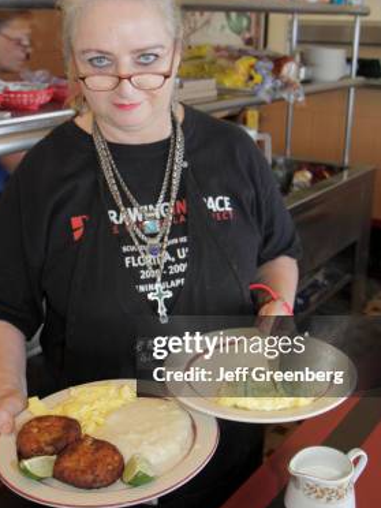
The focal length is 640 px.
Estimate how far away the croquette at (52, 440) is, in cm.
96.3
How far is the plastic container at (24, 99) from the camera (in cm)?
181.1
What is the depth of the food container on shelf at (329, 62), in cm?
341.4
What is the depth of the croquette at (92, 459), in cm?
92.3
